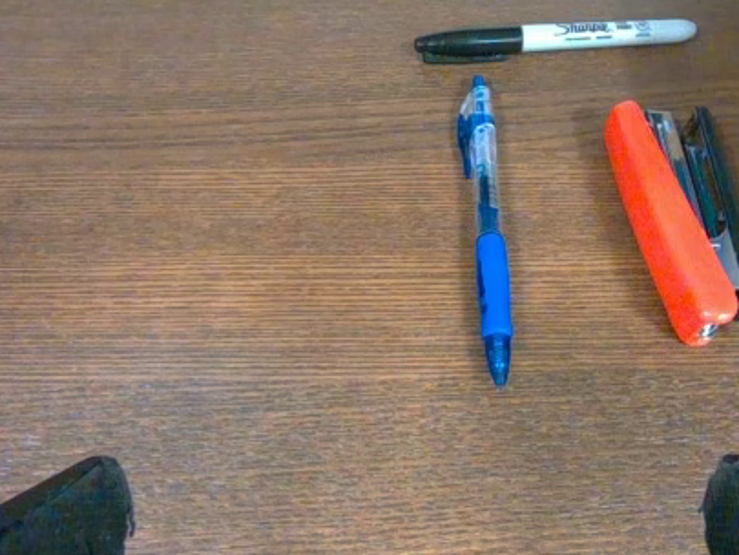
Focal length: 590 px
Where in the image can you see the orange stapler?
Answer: (677, 219)
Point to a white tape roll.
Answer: I don't see any white tape roll in this image.
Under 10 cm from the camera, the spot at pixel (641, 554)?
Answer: no
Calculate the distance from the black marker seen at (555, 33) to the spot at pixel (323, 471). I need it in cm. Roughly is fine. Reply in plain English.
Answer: About 22 cm, straight-line.
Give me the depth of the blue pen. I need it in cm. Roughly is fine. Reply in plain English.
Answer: Estimated at 22 cm.
